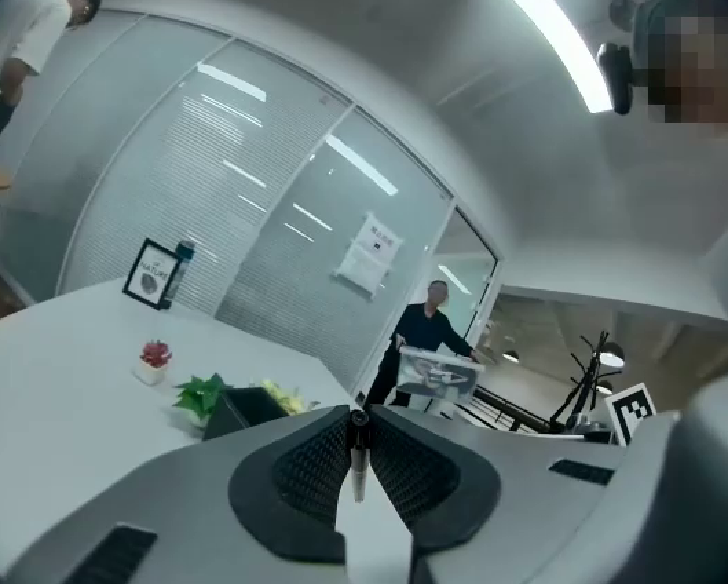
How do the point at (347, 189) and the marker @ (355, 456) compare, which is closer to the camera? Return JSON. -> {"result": "marker @ (355, 456)"}
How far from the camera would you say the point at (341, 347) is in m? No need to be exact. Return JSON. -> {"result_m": 1.4}
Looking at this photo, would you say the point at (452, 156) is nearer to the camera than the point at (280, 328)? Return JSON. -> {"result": false}
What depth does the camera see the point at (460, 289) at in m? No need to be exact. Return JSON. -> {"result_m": 2.0}
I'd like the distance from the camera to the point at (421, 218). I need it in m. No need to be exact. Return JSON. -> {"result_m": 1.6}
